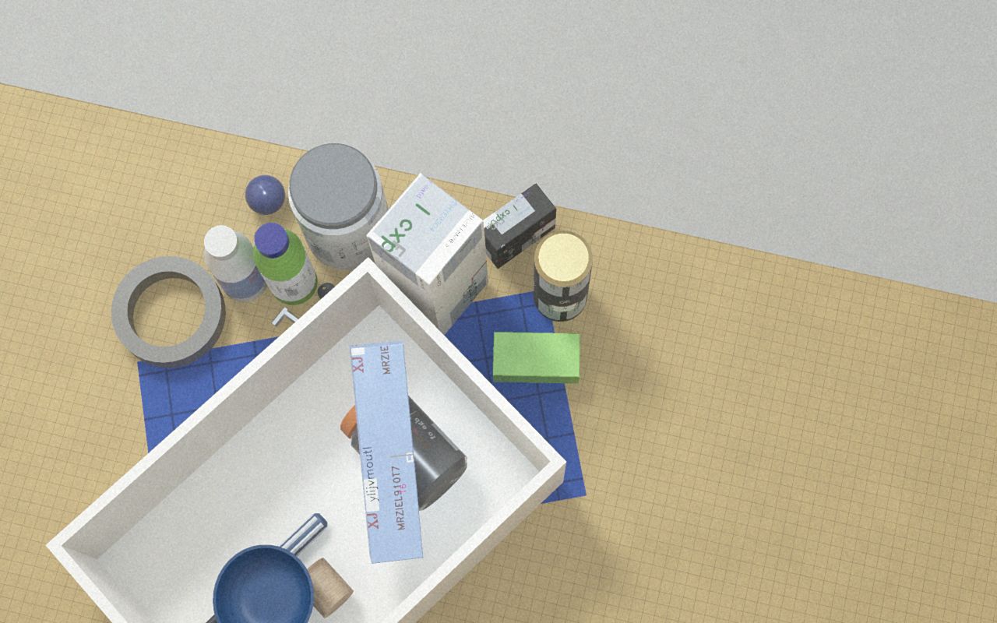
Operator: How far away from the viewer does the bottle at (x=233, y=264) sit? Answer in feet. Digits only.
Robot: 4.6
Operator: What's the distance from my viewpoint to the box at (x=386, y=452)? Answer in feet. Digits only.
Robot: 4.5
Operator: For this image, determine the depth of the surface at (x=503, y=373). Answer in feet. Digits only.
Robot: 4.8
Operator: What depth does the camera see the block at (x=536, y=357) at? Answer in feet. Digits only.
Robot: 4.8
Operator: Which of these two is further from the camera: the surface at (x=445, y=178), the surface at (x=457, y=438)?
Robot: surface at (x=445, y=178)
